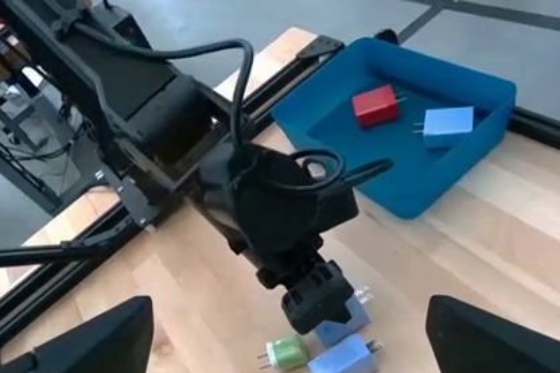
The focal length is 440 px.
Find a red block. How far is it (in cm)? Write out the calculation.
Pixel: (374, 103)
Edge pixels: (354, 113), (395, 101)
Size in the image = sqrt((395 - 354)^2 + (113 - 101)^2) = 43 px
Physical size: about 5.6 cm
Depth = focal length * physical size / size in the image = 440 * 5.6 / 43 = 57.3 cm
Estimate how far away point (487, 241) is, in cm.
45.6
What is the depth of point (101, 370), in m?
0.08
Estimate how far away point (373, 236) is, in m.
0.52
